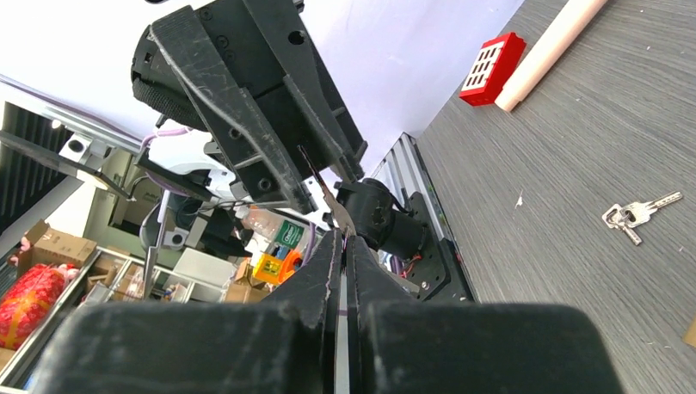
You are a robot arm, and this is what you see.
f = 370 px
For this image, determine the depth of the point at <605, 96>.
373 millimeters

From the point at <400, 237>, how far is the point at <656, 42>?
345 millimeters

Ranking the point at <400, 237> and the point at <111, 51> by distance from the camera, which comes out farther?
The point at <111, 51>

The point at <656, 42> is how far from the camera?
347 millimeters

Along the viewing direction, how far away is the point at <64, 211>?
3734 millimeters

How far off is the point at <620, 180> from whoever took this picture?
321 millimeters

What's the distance from my viewpoint to the point at <55, 276>?
3407 millimeters

Give me the direct distance from the point at <55, 276> to the point at <620, 180>.
4317 millimeters

